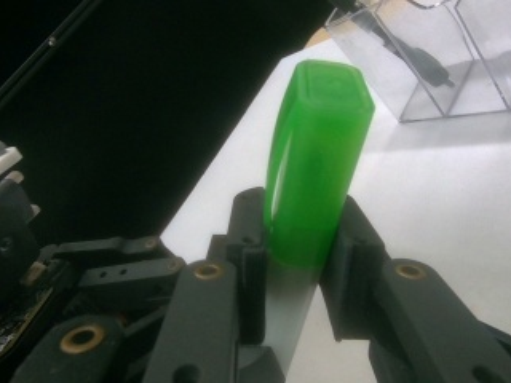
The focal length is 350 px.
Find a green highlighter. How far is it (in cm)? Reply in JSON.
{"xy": [326, 110], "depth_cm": 6.7}
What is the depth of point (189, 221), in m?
0.468
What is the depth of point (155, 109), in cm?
116.3
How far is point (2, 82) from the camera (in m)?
0.991
